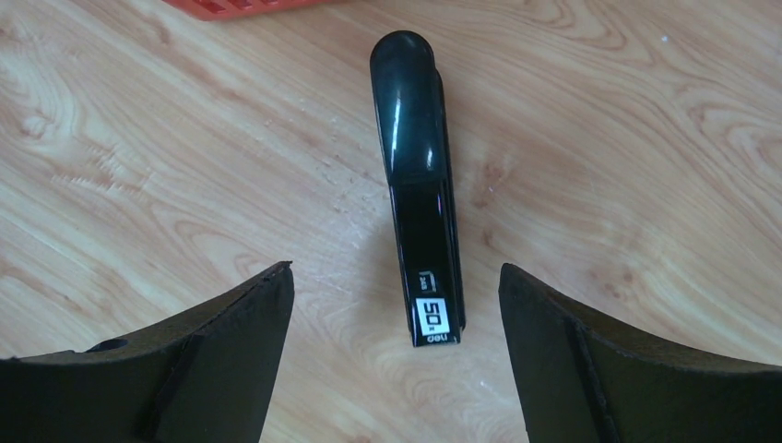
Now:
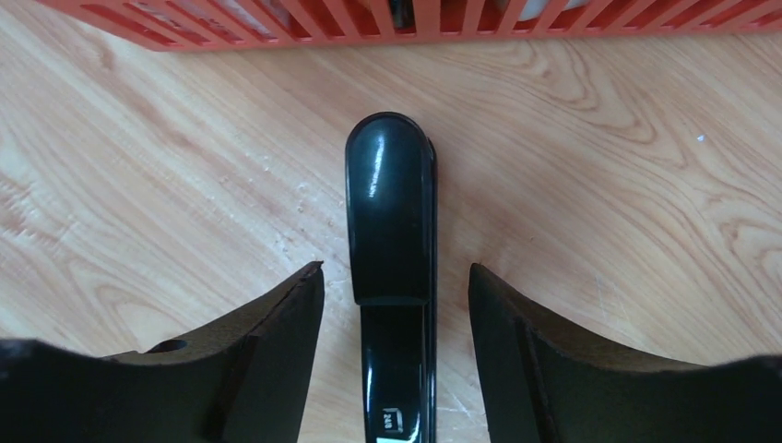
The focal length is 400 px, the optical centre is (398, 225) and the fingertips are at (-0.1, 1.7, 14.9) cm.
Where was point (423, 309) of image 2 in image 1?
[441, 183]
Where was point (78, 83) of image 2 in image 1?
[143, 59]
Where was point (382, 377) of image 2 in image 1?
[416, 247]
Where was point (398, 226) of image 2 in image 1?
[416, 116]
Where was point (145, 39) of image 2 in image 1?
[198, 7]
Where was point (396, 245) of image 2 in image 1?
[417, 134]
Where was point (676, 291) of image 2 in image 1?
[656, 170]
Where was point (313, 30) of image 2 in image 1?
out of view
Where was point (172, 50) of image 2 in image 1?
[218, 18]
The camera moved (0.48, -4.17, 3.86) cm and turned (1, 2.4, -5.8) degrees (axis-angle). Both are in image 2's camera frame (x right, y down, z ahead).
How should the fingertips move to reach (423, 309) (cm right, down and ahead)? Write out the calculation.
Match in image 1: (441, 183)
Lens distortion: small
Corrected for the turn = (441, 183) rotated by (-1, -2.4, 5.8) degrees = (428, 194)
Parallax in y = 194 − 309 = -115 px
Pixels from centre = 194 − 225 = -31 px
Depth = (focal length × move down − pixels from centre × move ahead) ÷ parallax = (400 × (-4.17) − (-31) × 3.86) ÷ (-115) = (-1668 − (-119.66)) ÷ (-115) = -1548.34 ÷ (-115) = 13.5 cm
Right of the camera = (x − centre x) × depth ÷ focal length = (423 − 398) × 13.5 ÷ 400 = 0.8 cm
Down from the camera = (y − centre y) × depth ÷ focal length = (309 − 225) × 13.5 ÷ 400 = 2.8 cm
Offset = (right, down, depth) − fingertips = (0.8, 2.8, 13.5) − (-0.1, 1.7, 14.9) = (0.9, 1.1, -1.4) cm
Between the fingers? yes
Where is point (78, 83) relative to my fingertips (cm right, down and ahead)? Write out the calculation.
Match in image 1: (143, 59)
Lens distortion: small
Corrected for the turn = (143, 59) rotated by (-1, -2.4, 5.8) degrees = (139, 37)
Parallax in x = 139 − 78 = 61 px
Pixels from centre = 139 − 398 = -259 px
Depth = (focal length × move right − pixels from centre × move ahead) ÷ parallax = (400 × 0.48 − (-259) × 3.86) ÷ 61 = (192 − (-999.74)) ÷ 61 = 1191.74 ÷ 61 = 19.5 cm
Right of the camera ≈ -15.8 cm
Down from the camera ≈ -7.0 cm
Offset = (right, down, depth) − fingertips = (-15.8, -7.0, 19.5) − (-0.1, 1.7, 14.9) = (-15.7, -8.7, 4.6) cm
Between the fingers? no
